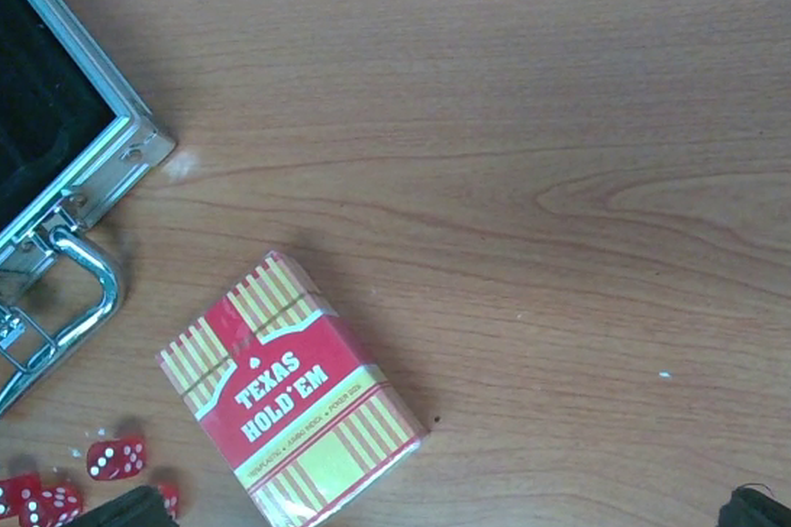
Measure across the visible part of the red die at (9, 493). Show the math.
Real span ≈ 1.5 cm
Edge pixels: (6, 480), (15, 515)
Span in pixels = √((15 - 6)² + (515 - 480)²) = 36 px
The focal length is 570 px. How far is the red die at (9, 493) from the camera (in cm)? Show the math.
Distance = focal length · real span / span in pixels = 570 · 1.5 / 36 = 23.8 cm
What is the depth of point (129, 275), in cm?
24.7
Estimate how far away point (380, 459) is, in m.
0.202
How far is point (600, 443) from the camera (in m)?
0.210
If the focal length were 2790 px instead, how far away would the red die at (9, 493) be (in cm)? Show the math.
Distance = focal length · real span / span in pixels = 2790 · 1.5 / 36 = 116.2 cm
